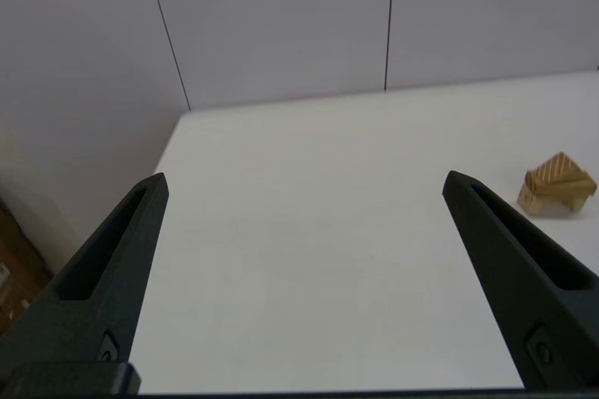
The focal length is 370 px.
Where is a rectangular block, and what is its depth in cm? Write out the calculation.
Pixel: (563, 186)
Edges: (530, 170), (578, 211)
Size in the image = sqrt((578 - 530)**2 + (211 - 170)**2) = 63 px
Physical size ~ 7.6 cm
Depth = focal length * physical size / size in the image = 370 * 7.6 / 63 = 44.6 cm
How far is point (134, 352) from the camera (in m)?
0.353
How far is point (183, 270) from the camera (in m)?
0.427
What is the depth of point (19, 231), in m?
1.041
